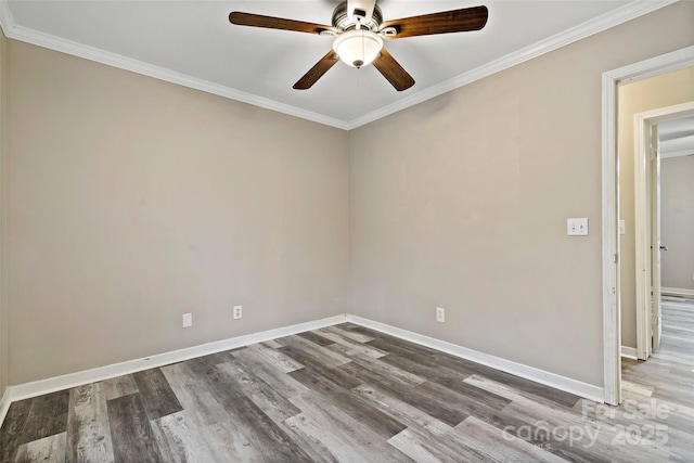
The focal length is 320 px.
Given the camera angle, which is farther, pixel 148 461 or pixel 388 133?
pixel 388 133

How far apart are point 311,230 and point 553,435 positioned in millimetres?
2743

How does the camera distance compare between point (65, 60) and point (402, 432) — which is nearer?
point (402, 432)

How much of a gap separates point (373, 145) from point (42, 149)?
289 cm

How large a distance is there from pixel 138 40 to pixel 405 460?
313cm

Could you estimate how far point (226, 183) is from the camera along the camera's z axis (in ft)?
10.1

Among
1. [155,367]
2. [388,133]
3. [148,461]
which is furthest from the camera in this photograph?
[388,133]

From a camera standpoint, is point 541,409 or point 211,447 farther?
point 541,409

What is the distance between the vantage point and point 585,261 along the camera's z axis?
7.10ft

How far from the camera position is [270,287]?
338 centimetres

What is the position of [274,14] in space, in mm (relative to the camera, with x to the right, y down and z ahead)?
(-452, -1361, 2018)

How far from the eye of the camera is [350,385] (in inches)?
92.1

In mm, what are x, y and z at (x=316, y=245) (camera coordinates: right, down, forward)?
(-362, 165, 3764)

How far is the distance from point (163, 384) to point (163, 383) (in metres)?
0.02

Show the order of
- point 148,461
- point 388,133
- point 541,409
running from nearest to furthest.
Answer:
point 148,461, point 541,409, point 388,133

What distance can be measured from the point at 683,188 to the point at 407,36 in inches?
272

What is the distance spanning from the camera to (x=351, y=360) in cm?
279

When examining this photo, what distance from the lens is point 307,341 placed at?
328cm

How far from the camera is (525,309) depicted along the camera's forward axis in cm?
245

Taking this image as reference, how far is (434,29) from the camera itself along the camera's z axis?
171 centimetres

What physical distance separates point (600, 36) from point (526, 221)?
1.28 metres

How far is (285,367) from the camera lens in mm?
2650

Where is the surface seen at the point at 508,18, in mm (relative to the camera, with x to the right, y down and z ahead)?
(1035, -1366, 2066)
